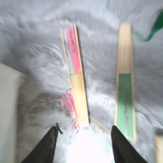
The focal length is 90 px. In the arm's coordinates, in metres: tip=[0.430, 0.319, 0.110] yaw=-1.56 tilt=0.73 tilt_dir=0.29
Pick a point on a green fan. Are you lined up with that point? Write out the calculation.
Green fan: pixel (125, 98)
Spot straight below the gripper: (96, 119)
Offset right in the picture ≈ 0.054 m
Offset up in the picture ≈ 0.036 m
Picture right, in the arm's axes = (cos(yaw), sin(yaw)) = (cos(-1.56), sin(-1.56)) = (0.011, -1.000)
Picture up, in the arm's axes = (-sin(yaw), cos(yaw)) = (1.000, 0.011)
Move = offset right × picture right + offset up × picture up = 0.054 × (0.011, -1.000) + 0.036 × (1.000, 0.011) = (0.037, -0.054) m
Target = tip + move = (0.430, 0.319) + (0.037, -0.054) = (0.467, 0.265) m
Distance to move = √(0.037² + (-0.054)²) = 0.065 m
Lined up (within 0.02 m)? 0.065 ≥ 0.02, so no
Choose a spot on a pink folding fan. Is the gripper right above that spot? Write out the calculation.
Pink folding fan: pixel (75, 79)
Spot straight below the gripper: (96, 119)
Offset right in the picture ≈ -0.045 m
Offset up in the picture ≈ 0.077 m
Picture right, in the arm's axes = (cos(yaw), sin(yaw)) = (cos(-1.56), sin(-1.56)) = (0.011, -1.000)
Picture up, in the arm's axes = (-sin(yaw), cos(yaw)) = (1.000, 0.011)
Move = offset right × picture right + offset up × picture up = -0.045 × (0.011, -1.000) + 0.077 × (1.000, 0.011) = (0.077, 0.046) m
Target = tip + move = (0.430, 0.319) + (0.077, 0.046) = (0.507, 0.365) m
Distance to move = √(0.077² + 0.046²) = 0.090 m
Lined up (within 0.02 m)? 0.090 ≥ 0.02, so no
